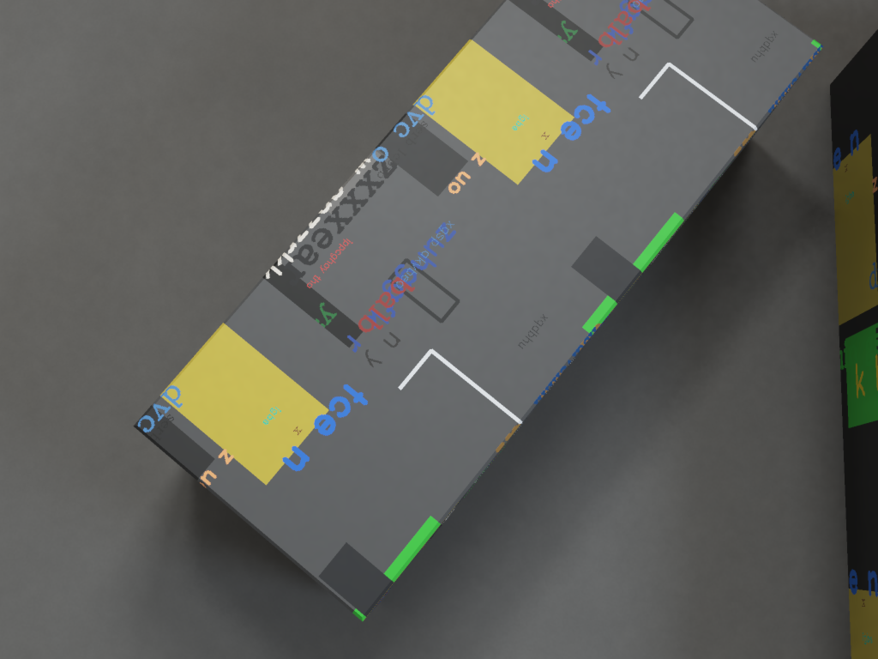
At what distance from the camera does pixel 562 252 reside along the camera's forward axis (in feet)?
0.922

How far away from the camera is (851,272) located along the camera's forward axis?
33.7cm

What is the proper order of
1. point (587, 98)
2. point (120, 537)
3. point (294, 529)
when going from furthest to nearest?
point (120, 537) > point (587, 98) > point (294, 529)

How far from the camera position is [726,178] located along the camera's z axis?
0.357 m

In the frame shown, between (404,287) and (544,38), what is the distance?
3.09 inches

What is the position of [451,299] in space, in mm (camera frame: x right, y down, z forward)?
(3, -8, 279)

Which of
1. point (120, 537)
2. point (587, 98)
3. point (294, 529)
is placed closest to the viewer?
point (294, 529)

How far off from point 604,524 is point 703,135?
0.123 m

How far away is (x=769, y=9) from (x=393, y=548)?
0.175 m

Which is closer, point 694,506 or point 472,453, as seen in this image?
point 472,453

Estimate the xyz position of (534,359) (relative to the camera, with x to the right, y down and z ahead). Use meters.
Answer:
(0.024, 0.008, 0.276)

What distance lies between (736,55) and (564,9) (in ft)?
0.157

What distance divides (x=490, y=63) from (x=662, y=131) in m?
0.049

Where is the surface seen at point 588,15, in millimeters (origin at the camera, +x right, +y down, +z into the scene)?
(40, -85, 294)

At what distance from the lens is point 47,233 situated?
35.3 cm

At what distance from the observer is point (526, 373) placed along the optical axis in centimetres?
27.5

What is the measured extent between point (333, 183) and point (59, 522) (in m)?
0.137

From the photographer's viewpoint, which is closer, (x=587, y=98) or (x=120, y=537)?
(x=587, y=98)

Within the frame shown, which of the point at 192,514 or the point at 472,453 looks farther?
the point at 192,514

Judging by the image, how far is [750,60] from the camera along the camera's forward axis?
0.956ft

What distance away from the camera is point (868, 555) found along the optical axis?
316 mm

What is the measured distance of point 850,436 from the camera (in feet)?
1.096

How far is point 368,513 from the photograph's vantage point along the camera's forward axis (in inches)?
10.56
